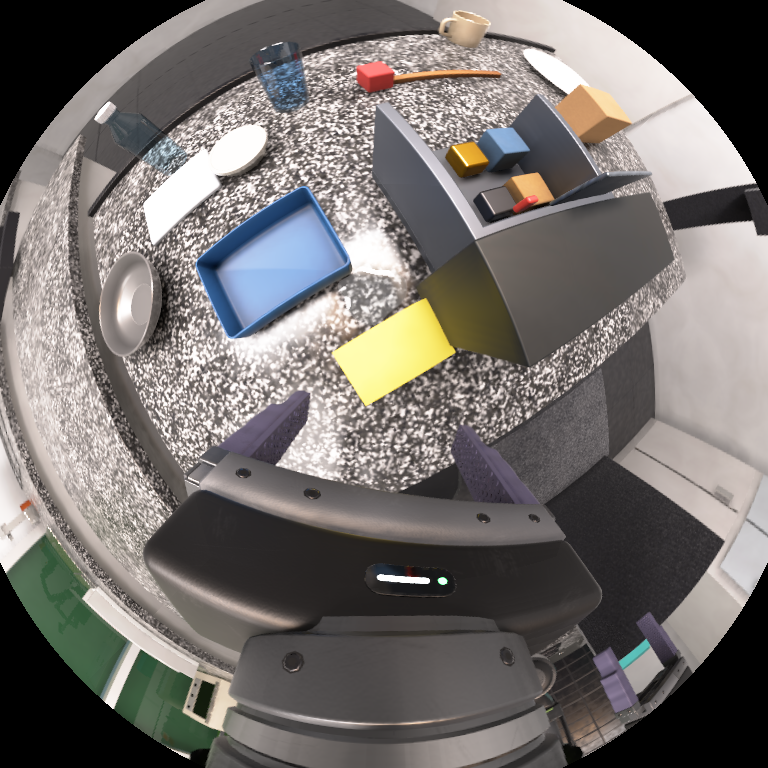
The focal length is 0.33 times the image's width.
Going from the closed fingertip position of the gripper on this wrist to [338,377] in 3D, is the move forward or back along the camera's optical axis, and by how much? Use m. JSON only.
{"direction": "forward", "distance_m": 0.162}

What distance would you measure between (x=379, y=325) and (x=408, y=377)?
0.074 meters

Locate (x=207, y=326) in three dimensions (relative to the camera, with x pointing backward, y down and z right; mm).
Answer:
(-314, -87, -266)

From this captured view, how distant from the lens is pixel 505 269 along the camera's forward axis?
0.135 metres

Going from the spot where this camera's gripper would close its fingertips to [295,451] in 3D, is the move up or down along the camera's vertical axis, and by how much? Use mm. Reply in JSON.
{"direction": "down", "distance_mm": 74}

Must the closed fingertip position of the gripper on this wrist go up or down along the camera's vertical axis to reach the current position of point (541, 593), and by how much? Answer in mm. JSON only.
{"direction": "down", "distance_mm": 19}

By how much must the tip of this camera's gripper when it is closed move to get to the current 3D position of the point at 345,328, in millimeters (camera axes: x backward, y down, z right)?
(-148, -103, -51)

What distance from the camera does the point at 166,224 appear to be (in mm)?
253

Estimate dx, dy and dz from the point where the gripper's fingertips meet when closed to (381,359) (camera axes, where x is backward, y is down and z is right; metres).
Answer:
(-0.130, -0.059, -0.003)

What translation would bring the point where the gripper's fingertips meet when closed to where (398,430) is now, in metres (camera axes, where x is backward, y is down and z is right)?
(-0.185, 0.039, 0.022)

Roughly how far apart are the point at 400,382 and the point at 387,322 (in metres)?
0.077

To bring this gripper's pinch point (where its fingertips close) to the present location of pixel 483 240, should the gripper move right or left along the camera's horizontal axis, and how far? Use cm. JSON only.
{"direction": "right", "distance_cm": 6.1}

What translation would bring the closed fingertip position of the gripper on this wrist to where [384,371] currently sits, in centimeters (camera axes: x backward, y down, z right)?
(-13.4, -4.5, 0.1)

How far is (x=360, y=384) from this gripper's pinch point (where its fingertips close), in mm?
141

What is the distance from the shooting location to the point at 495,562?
0.047 meters

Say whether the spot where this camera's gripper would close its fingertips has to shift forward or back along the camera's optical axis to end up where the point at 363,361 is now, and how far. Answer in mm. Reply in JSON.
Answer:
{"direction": "forward", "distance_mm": 129}

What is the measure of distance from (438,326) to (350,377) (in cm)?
12.8

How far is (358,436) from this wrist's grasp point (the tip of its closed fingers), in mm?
193

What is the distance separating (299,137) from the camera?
254 millimetres

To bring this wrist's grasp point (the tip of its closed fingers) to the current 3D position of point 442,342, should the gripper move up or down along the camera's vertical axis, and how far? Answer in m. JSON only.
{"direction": "up", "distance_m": 0.082}
